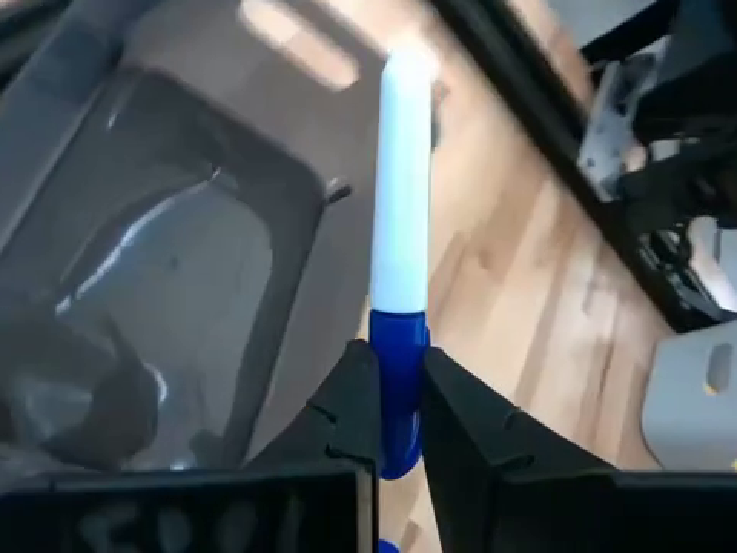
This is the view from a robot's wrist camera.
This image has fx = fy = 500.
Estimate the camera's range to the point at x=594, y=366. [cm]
41.4
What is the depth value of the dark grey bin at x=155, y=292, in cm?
21.4
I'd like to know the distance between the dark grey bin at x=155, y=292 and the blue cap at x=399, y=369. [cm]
15.6
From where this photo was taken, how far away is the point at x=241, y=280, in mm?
240
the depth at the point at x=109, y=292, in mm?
203
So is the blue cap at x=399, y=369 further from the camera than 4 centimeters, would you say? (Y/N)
Y
